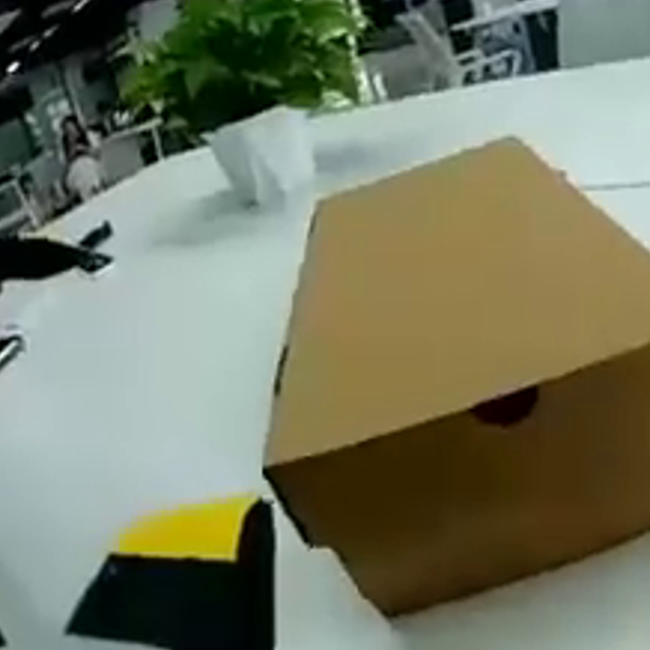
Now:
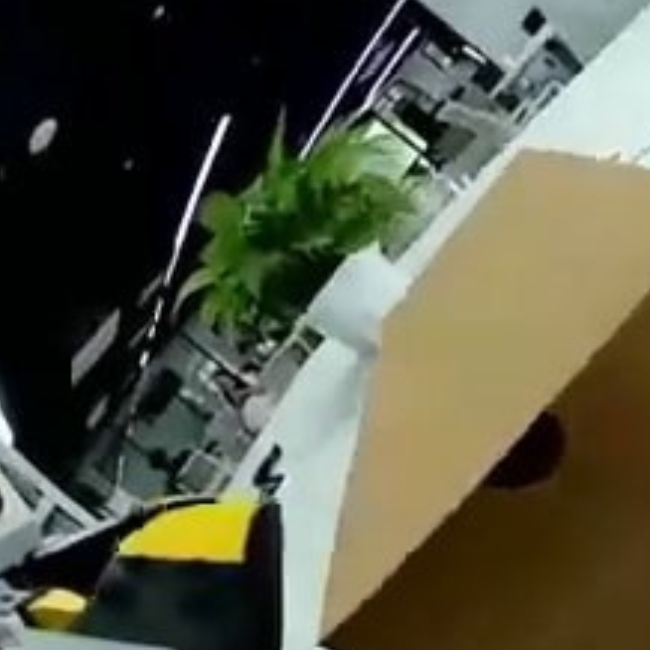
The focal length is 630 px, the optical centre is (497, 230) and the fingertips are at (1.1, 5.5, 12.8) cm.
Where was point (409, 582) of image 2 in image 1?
[356, 455]
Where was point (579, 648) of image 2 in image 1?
[452, 558]
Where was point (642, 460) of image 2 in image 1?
[569, 445]
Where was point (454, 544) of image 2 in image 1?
[409, 442]
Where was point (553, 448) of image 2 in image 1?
[524, 410]
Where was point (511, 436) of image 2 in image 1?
[502, 391]
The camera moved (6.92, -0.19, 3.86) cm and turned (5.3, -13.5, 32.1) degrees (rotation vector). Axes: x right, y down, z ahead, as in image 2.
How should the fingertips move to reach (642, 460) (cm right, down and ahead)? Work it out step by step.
Same point in image 1: (569, 445)
Lens distortion: noticeable, but triangulation still works here
With the camera's turn undone = (569, 445) rotated by (-5.3, 13.5, -32.1) degrees = (860, 406)
Parallax in x = 860 - 642 = 218 px
Pixels from centre = 860 - 497 = 363 px
Depth = (focal length * move right - pixels from centre * move ahead) / parallax = (630 * 6.92 - 363 * 3.86) / 218 = (4359.6 - 1401.18) / 218 = 2958.42 / 218 = 13.6 cm
Right of the camera ≈ 3.4 cm
Down from the camera ≈ 5.3 cm
From the fingertips = (right, down, depth) - fingertips = (3.4, 5.3, 13.6) - (1.1, 5.5, 12.8) = (2.3, -0.2, 0.8) cm
Between the fingers? maybe
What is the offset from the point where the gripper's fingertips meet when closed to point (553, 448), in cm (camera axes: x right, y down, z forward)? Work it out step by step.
Same point in image 1: (524, 410)
Lens distortion: small
With the camera's turn undone = (524, 410) rotated by (-5.3, 13.5, -32.1) degrees = (791, 395)
Parallax in x = 791 - 553 = 238 px
Pixels from centre = 791 - 497 = 294 px
Depth = (focal length * move right - pixels from centre * move ahead) / parallax = (630 * 6.92 - 294 * 3.86) / 238 = (4359.6 - 1134.84) / 238 = 3224.76 / 238 = 13.5 cm
Right of the camera ≈ 1.3 cm
Down from the camera ≈ 4.9 cm
From the fingertips = (right, down, depth) - fingertips = (1.3, 4.9, 13.5) - (1.1, 5.5, 12.8) = (0.2, -0.6, 0.7) cm
Between the fingers? maybe
